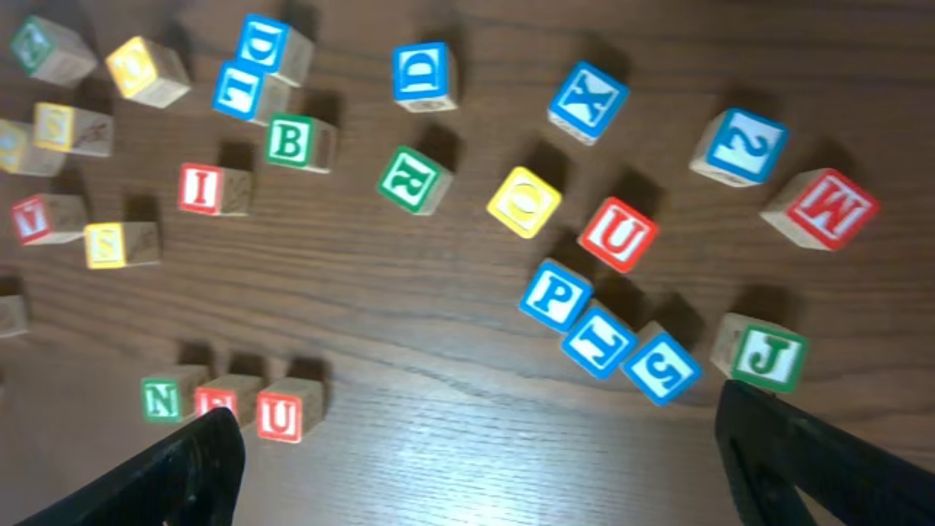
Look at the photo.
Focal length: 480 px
What does the blue block near (x=599, y=344) measure across?
31 millimetres

What gripper opening do I need for the yellow block near (x=523, y=203)?
31 millimetres

How much is the distance from the blue block near (x=599, y=344) to the yellow block near (x=523, y=203)?
86 millimetres

What is the depth value of the blue block near (x=599, y=344)?
254 millimetres

